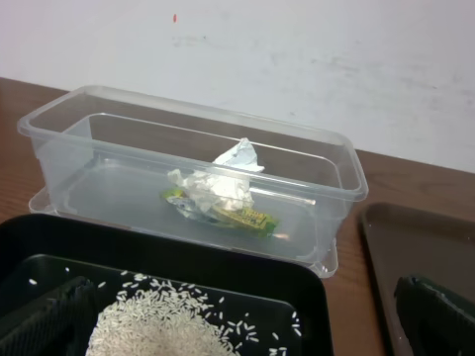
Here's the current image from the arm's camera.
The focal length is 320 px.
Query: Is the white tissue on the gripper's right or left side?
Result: Left
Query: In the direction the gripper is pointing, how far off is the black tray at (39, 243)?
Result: About 157mm
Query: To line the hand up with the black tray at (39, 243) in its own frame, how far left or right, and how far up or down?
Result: Left by 182mm, down by 104mm
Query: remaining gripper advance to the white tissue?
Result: About 180mm
